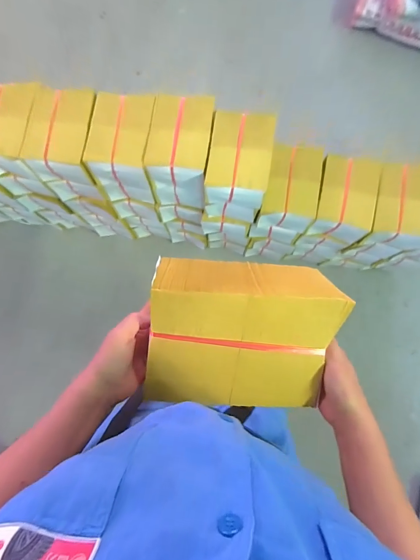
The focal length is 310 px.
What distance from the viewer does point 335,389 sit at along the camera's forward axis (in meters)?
0.380

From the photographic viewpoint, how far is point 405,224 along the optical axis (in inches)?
34.53

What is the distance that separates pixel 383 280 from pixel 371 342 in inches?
10.05

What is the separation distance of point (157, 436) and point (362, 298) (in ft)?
3.911

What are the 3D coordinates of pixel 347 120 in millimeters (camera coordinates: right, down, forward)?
(727, -840, 1644)

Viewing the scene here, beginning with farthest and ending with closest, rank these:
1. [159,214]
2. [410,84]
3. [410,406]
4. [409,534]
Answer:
[410,84] > [410,406] > [159,214] > [409,534]

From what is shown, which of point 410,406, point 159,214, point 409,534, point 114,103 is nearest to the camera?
point 409,534

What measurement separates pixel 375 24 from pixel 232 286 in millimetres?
1701

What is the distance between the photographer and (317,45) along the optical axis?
1.497 meters

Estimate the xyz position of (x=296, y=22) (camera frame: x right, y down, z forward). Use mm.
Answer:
(410, -1219, 1472)

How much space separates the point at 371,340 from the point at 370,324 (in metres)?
0.067

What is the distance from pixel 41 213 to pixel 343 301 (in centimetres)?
111.1

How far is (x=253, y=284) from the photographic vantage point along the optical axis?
0.380m

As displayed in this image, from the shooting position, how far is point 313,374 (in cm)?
39.3

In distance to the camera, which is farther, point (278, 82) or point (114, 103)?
point (278, 82)

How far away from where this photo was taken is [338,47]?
1.492 m

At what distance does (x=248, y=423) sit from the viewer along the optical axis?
0.538 meters

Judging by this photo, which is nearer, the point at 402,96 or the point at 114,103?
the point at 114,103

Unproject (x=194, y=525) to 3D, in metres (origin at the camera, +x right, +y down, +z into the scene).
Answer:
(-0.010, 0.155, 0.197)

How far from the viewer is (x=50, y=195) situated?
1.005m

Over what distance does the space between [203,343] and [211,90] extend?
1.520m

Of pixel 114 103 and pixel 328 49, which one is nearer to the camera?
pixel 114 103

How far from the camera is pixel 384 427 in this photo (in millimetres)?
1237
